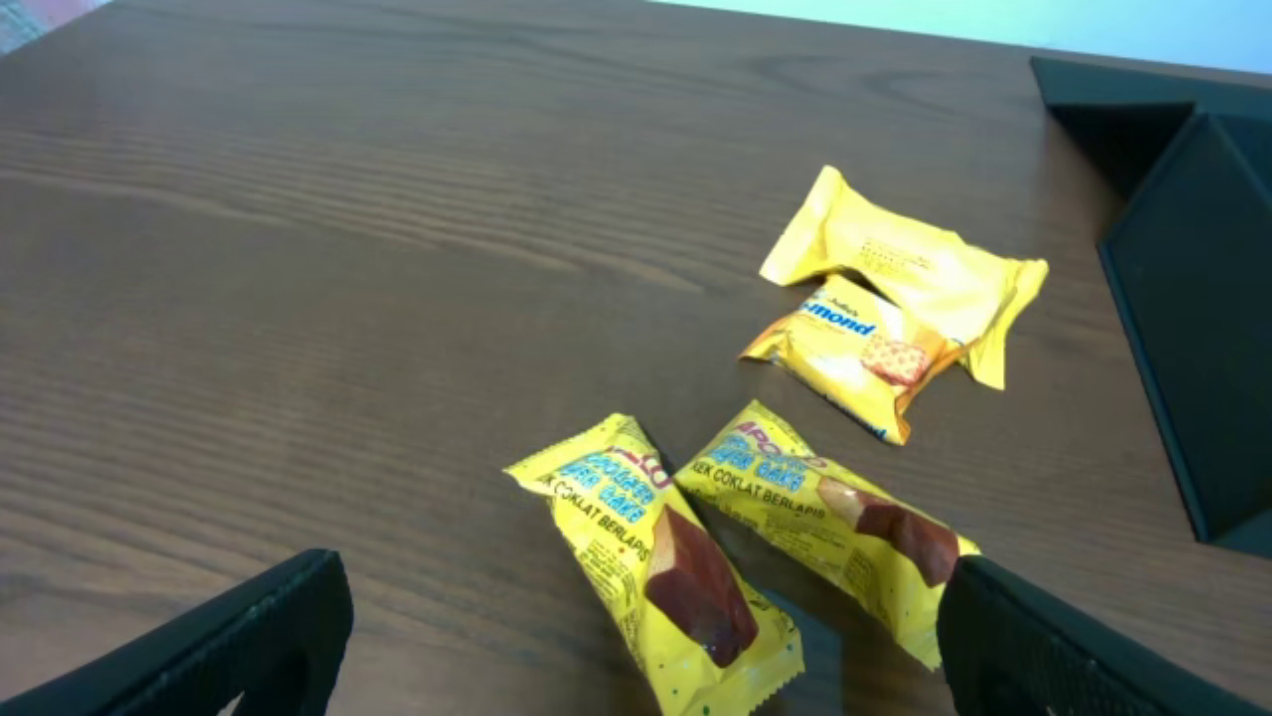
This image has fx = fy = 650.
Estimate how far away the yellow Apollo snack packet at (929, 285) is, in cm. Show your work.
Actual size: about 11.0 cm
Edges: (789, 223), (1011, 321)
Size in the image = sqrt((1011 - 789)^2 + (321 - 223)^2) = 243 px
Depth = focal length * actual size / size in the image = 650 * 11.0 / 243 = 29.4 cm
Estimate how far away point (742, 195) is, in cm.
36.9
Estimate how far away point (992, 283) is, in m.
0.28
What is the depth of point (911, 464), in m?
0.26
